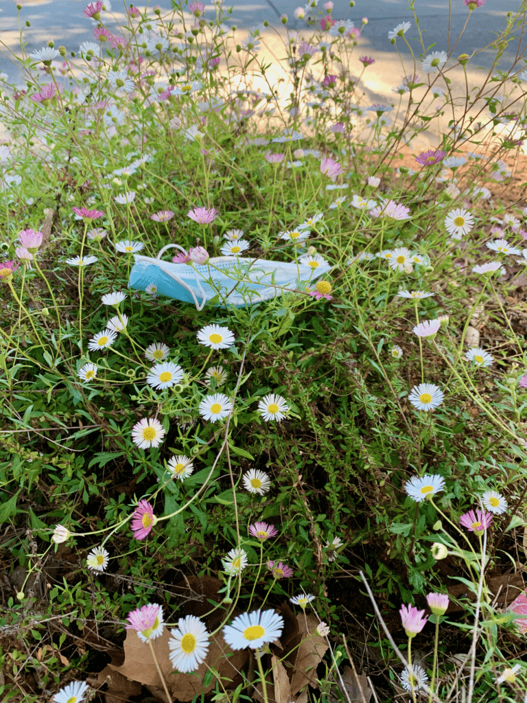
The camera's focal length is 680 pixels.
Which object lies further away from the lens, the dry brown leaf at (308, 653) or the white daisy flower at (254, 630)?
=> The dry brown leaf is farther.
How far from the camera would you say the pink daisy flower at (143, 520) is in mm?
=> 296 millimeters, roughly.
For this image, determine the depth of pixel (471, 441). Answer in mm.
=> Its depth is about 376 millimeters.
